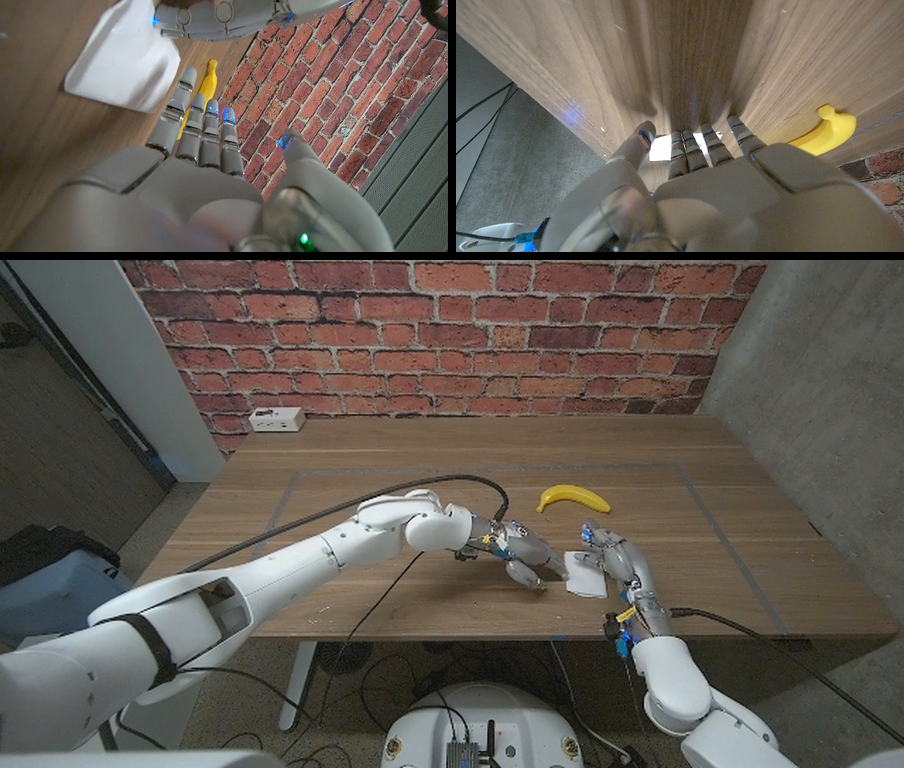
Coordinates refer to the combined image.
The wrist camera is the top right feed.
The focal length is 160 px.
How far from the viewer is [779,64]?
0.120 meters

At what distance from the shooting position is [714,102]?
0.480ft

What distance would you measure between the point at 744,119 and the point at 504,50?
0.200m

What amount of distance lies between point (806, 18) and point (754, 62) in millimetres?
34

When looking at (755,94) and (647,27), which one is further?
(755,94)

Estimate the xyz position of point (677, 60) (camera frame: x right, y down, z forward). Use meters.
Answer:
(0.001, -0.044, 0.108)

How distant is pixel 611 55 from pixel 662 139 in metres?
0.110

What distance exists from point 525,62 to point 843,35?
0.209m

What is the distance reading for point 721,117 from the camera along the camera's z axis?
16.6 cm

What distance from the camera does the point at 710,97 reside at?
0.140 metres

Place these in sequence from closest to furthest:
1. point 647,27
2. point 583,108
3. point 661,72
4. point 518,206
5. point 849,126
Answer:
point 647,27, point 661,72, point 583,108, point 849,126, point 518,206

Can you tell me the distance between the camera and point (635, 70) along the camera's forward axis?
11.1 centimetres

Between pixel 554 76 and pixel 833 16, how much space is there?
7.23 inches

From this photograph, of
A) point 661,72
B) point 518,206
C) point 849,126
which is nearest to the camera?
point 661,72

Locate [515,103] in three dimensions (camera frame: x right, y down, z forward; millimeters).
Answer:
(-1088, -163, 1052)

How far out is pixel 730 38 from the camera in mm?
99

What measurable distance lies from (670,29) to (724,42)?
0.036m

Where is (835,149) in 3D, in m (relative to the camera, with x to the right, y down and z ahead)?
(0.284, 0.033, 0.278)

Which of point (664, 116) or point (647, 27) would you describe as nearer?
point (647, 27)

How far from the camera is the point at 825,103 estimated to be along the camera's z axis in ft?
0.544

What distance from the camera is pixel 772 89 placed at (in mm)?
141

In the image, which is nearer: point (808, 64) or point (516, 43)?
point (516, 43)

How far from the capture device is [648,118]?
15.8 centimetres
